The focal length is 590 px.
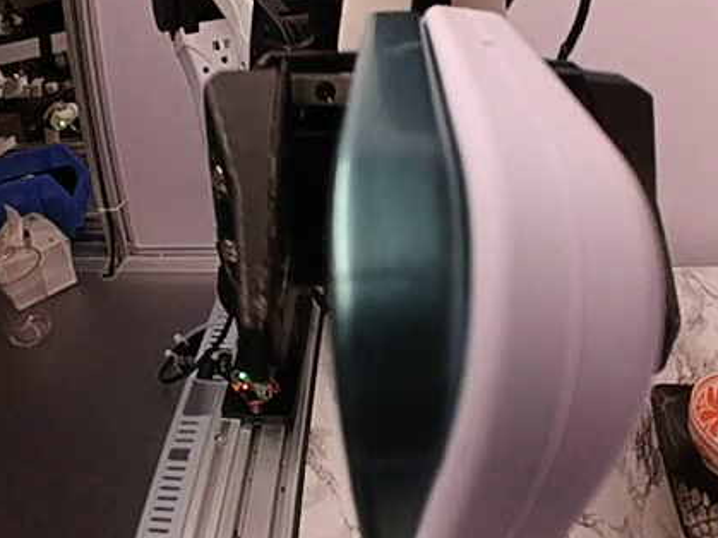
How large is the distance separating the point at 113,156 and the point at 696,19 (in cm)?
77.4

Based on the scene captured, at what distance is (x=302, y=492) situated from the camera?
1.514ft

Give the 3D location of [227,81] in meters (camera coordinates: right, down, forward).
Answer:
(-0.033, -0.046, 0.139)

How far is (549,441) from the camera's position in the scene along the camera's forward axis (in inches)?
1.63

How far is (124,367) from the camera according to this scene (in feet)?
1.96

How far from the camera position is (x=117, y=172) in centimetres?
74.2

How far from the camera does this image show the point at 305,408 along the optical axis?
0.55 metres

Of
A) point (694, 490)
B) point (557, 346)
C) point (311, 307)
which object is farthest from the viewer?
point (311, 307)

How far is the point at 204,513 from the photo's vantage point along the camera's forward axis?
44.3 centimetres

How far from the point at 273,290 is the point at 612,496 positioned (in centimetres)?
44.2

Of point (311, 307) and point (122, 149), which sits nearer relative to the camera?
point (311, 307)

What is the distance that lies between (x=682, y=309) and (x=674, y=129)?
0.24 meters

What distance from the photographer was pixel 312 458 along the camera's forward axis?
1.611 feet

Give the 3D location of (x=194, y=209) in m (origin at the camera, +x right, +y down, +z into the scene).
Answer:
(-0.221, -0.078, 0.770)

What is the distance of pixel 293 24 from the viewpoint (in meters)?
0.28

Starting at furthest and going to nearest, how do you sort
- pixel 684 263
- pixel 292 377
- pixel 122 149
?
pixel 684 263
pixel 122 149
pixel 292 377

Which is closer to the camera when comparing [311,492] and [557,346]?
[557,346]

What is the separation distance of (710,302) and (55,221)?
918mm

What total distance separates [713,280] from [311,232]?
2.376 feet

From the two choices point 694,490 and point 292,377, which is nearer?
point 694,490

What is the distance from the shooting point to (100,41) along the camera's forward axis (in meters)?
0.65

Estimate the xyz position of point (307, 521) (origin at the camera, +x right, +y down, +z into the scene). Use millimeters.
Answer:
(-43, 197, 435)

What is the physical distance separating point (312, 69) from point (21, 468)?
1.623ft
